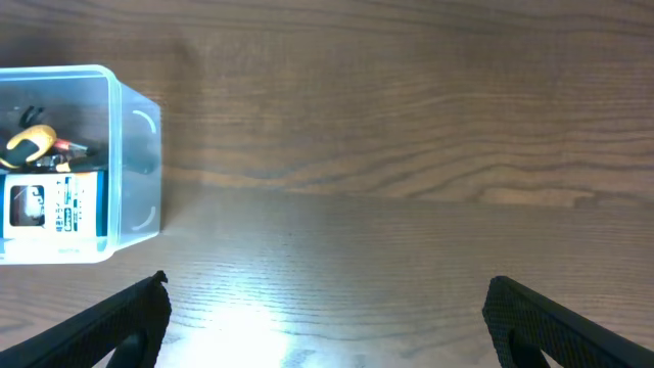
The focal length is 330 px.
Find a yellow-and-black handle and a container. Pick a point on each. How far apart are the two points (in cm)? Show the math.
Yellow-and-black handle: at (31, 143), depth ≈ 36.7 cm
Container: at (100, 112), depth ≈ 40.6 cm
Gap in the image plane ≈ 6.7 cm
Depth gap = 40.6 - 36.7 = 3.9 cm
Straight-line distance = √(gap in the image plane² + depth gap²) = √(6.7² + 3.9²) = 7.8 cm
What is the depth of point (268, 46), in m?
0.40
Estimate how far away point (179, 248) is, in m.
0.40
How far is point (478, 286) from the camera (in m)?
0.37
